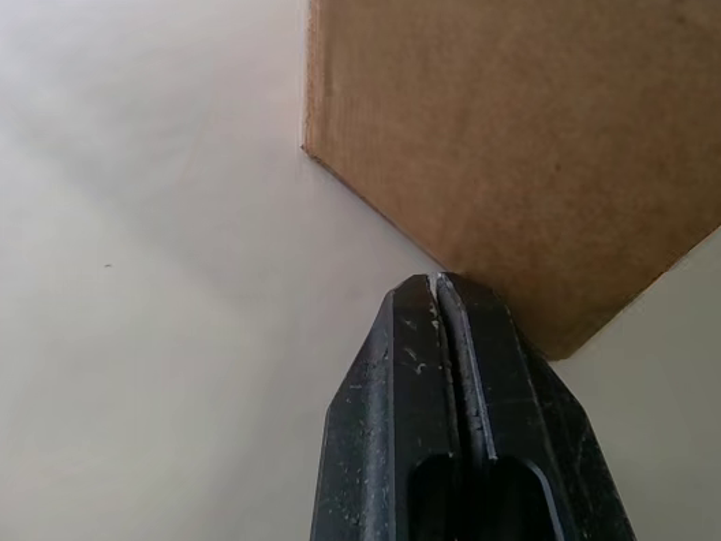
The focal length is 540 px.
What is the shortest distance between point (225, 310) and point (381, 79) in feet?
0.161

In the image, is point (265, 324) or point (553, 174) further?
point (265, 324)

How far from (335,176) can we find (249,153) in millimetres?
20

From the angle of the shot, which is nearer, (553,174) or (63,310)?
(553,174)

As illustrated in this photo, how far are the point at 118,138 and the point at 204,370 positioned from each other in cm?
5.7

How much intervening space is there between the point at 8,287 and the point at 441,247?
7.7cm

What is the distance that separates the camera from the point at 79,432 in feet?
0.283

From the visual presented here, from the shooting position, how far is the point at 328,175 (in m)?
0.116

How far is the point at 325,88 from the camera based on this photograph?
94mm

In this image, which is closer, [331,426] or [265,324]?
[331,426]

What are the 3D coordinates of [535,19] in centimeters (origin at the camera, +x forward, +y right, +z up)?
(5.9, 2.0, 2.9)

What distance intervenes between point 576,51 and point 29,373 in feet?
0.310

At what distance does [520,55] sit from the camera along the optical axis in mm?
63

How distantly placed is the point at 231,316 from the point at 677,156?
75 millimetres

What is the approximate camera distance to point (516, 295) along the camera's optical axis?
0.084 metres

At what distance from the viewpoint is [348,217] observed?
0.112m

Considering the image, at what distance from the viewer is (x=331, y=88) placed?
0.093 metres

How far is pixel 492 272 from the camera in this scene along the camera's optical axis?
3.37 inches

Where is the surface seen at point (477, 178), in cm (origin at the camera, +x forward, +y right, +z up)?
(8.0, 1.8, 1.4)

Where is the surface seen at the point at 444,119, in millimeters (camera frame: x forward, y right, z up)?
(77, 12, 22)

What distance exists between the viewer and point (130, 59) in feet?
0.417
